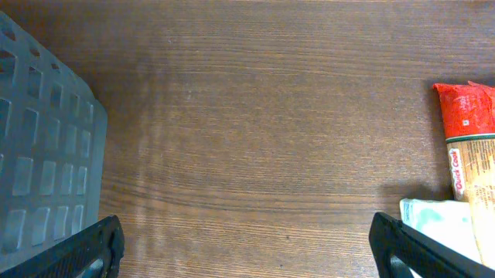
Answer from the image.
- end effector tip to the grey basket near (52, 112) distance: 213 mm
